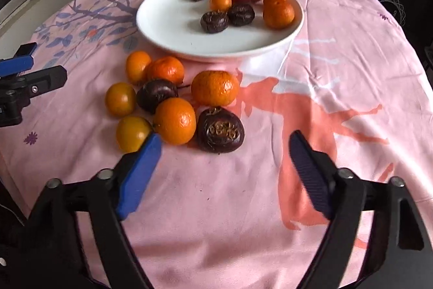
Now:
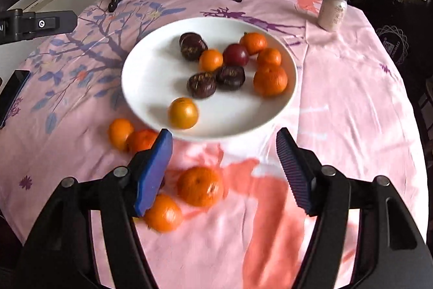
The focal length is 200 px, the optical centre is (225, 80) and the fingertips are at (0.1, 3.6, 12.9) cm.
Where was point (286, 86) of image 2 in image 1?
[294, 17]
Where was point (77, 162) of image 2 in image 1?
[88, 105]
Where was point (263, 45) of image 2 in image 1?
out of view
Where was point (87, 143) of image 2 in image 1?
[100, 85]
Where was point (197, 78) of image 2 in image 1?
[210, 14]
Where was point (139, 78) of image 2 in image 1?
[153, 20]
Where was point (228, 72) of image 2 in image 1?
[239, 9]
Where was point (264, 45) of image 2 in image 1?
out of view
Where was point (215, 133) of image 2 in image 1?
[232, 50]
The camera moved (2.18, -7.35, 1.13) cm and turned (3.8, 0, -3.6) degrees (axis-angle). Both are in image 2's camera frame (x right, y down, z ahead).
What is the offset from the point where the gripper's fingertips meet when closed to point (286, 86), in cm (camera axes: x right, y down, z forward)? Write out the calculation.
Match in image 1: (294, 17)
Lens distortion: too large to triangulate
Depth ≈ 26.3 cm
Right of the camera ≈ 8.2 cm
Down from the camera ≈ 0.7 cm
Offset = (right, down, depth) − fingertips = (8.2, 0.7, 26.3) − (0.1, 3.6, 12.9) = (8.1, -2.9, 13.4) cm
Would closing now pinch that exact spot? no
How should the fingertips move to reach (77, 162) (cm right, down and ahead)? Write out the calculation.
Match in image 1: (88, 105)
Lens distortion: too large to triangulate
Depth ≈ 18.9 cm
Right of the camera ≈ -19.1 cm
Down from the camera ≈ 10.4 cm
Offset = (right, down, depth) − fingertips = (-19.1, 10.4, 18.9) − (0.1, 3.6, 12.9) = (-19.2, 6.8, 6.0) cm
Would closing now pinch that exact spot? no
